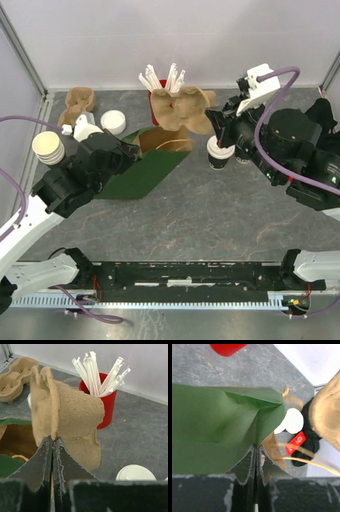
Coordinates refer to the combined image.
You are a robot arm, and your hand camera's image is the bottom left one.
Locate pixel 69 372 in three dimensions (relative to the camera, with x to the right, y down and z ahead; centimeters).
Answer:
(-6.1, -22.7, 86.8)

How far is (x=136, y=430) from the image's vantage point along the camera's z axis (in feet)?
2.33

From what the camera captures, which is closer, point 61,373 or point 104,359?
point 104,359

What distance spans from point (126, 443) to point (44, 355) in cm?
50.7

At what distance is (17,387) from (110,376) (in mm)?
329

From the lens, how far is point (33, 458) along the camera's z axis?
0.330 ft

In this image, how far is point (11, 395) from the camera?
723 mm

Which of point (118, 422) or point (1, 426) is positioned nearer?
point (1, 426)

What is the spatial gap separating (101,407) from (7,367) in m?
0.84

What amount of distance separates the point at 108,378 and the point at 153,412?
22.9cm

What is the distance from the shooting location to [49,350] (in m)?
0.85

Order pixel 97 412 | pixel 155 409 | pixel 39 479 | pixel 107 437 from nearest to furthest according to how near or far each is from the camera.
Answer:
pixel 39 479, pixel 97 412, pixel 107 437, pixel 155 409

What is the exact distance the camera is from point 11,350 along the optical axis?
0.95 m

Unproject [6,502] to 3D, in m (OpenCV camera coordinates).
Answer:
(-0.012, 0.011, 0.031)

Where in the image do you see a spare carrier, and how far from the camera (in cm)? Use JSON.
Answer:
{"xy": [14, 381], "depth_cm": 75.6}

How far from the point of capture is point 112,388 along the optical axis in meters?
0.58

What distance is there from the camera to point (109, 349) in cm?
73.0

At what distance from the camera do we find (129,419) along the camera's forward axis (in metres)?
0.74
